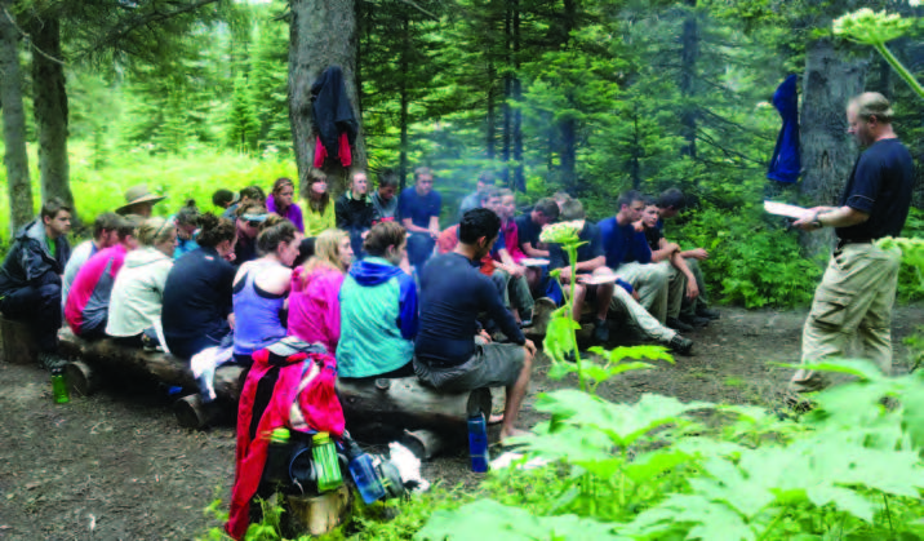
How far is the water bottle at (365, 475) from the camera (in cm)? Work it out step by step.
Opposite edges: (352, 439), (373, 503)
Actual size: about 35.6 cm
Size in the image = sqrt((373 - 352)^2 + (503 - 439)^2) = 67 px
Focal length: about 710 px
Depth = focal length * actual size / size in the image = 710 * 35.6 / 67 = 377.3 cm
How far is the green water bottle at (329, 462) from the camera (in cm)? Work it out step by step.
Opposite edges: (319, 432), (331, 490)
Actual size: about 30.7 cm
Size in the image = sqrt((331 - 319)^2 + (490 - 432)^2) = 59 px
Depth = focal length * actual size / size in the image = 710 * 30.7 / 59 = 369.4 cm
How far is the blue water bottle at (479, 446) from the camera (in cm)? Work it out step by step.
Opposite edges: (476, 413), (480, 472)
Actual size: about 38.7 cm
Size in the image = sqrt((480 - 476)^2 + (472 - 413)^2) = 59 px
Depth = focal length * actual size / size in the image = 710 * 38.7 / 59 = 465.7 cm
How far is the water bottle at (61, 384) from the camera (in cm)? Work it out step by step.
Opposite edges: (56, 369), (62, 403)
Actual size: about 31.2 cm
Size in the image = sqrt((62 - 56)^2 + (403 - 369)^2) = 35 px
Depth = focal length * actual size / size in the image = 710 * 31.2 / 35 = 632.9 cm
